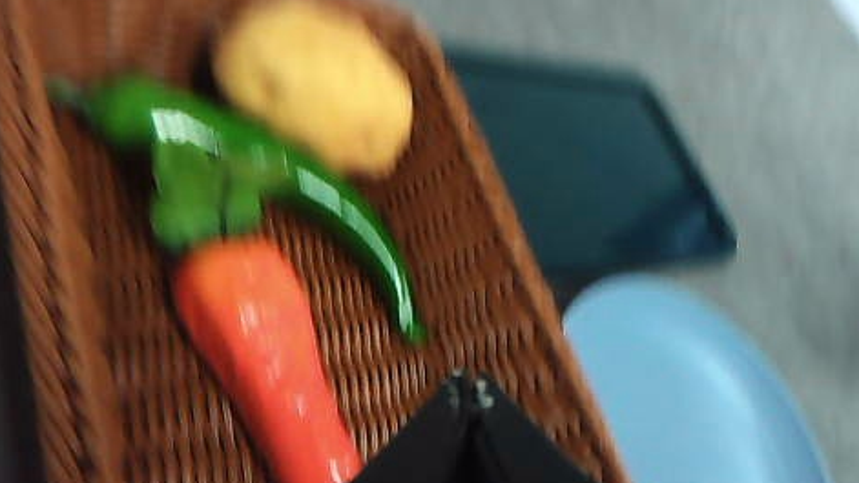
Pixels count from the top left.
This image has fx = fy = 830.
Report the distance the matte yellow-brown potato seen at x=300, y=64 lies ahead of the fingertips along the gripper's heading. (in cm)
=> 22.6 cm.
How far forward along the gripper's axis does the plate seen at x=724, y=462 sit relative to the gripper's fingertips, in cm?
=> 27.0 cm.
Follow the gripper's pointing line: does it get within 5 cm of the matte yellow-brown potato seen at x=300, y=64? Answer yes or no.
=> No.
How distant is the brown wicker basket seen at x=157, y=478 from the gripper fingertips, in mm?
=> 186 mm.
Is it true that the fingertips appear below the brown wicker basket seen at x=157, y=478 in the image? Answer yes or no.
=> No.
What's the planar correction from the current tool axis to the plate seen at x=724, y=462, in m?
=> Right by 0.141 m, down by 0.207 m.
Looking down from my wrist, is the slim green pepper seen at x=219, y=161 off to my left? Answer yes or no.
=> Yes.
